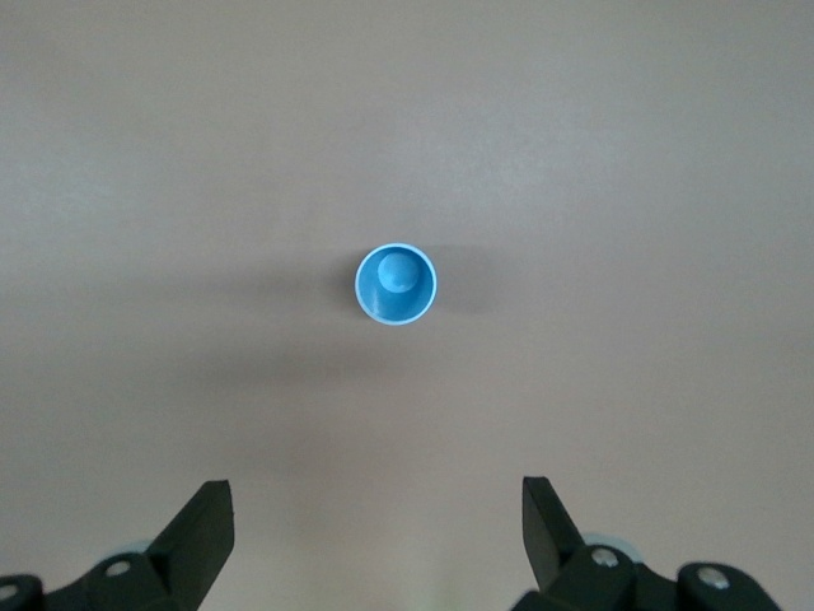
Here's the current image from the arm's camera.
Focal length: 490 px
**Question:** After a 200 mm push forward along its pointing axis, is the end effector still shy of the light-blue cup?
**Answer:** Yes.

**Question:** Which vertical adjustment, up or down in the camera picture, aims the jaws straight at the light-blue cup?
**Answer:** Up.

